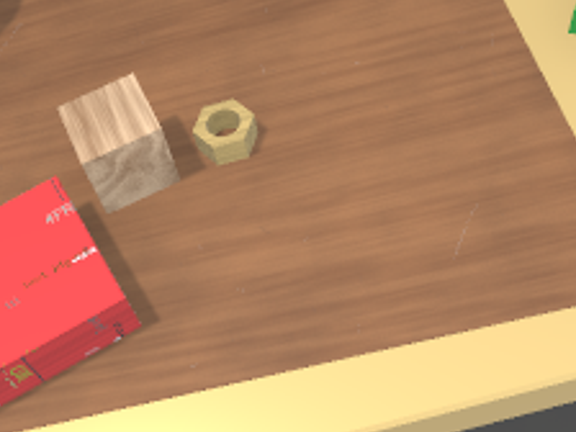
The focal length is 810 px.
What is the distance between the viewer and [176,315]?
0.340 m

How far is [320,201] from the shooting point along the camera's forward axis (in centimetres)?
36.5

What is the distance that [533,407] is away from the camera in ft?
1.067

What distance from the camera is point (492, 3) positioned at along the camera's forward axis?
0.422 meters

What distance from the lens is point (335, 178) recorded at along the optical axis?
37.2cm

